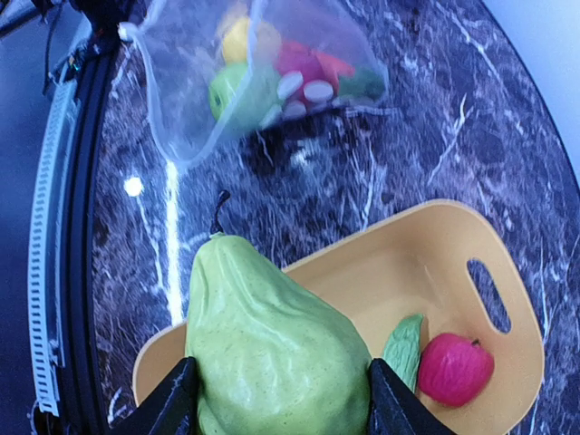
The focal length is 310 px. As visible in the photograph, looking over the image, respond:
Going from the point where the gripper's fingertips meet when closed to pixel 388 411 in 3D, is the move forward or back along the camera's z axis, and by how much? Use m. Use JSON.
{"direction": "back", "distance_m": 0.029}

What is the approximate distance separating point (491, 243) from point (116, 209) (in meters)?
0.41

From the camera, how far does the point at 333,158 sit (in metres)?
0.36

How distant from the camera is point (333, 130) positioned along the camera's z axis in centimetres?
36.7

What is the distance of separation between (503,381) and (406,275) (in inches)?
6.11

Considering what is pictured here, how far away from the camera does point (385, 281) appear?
12.28 inches

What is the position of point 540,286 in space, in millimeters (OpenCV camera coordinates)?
(335, 89, 298)

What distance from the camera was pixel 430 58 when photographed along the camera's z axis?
39.3 cm

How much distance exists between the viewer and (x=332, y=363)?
77mm

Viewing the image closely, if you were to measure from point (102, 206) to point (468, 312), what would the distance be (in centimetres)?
45.1

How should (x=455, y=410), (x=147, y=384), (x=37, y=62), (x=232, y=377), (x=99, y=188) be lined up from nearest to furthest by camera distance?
(x=232, y=377) → (x=147, y=384) → (x=455, y=410) → (x=99, y=188) → (x=37, y=62)

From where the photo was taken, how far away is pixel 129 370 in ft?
1.00

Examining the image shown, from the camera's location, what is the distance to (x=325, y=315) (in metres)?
0.09

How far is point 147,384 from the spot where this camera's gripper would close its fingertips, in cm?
16.6

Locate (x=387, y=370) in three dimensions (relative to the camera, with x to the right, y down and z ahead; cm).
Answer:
(3.0, 4.4, 7.9)

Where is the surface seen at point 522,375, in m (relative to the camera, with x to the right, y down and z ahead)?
(0.216, 0.141, 0.195)

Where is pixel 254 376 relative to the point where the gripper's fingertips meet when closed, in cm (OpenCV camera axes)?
(-0.8, -0.9, -1.7)

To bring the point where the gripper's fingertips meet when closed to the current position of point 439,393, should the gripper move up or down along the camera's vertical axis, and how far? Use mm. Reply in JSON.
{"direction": "down", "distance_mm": 109}

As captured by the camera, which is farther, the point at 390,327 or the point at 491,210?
the point at 491,210

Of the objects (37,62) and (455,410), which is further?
(37,62)

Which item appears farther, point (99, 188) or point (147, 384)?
point (99, 188)

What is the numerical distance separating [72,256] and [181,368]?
0.36 meters

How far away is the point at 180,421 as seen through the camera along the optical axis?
0.193 feet

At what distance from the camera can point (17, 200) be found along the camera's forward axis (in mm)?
373

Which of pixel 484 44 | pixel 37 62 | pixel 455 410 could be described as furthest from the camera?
pixel 37 62

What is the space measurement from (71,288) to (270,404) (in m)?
0.38

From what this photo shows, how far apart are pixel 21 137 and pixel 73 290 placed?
31.8 centimetres
